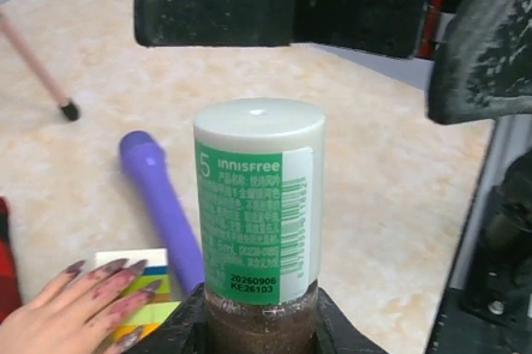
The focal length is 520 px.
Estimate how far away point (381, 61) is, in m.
0.79
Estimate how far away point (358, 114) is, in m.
0.71
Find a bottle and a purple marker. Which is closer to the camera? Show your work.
Bottle: pixel (259, 136), depth: about 8.0 cm
Purple marker: pixel (143, 155), depth: about 53.9 cm
Comparison: 8.0 < 53.9
Closer: bottle
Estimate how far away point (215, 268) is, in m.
0.10
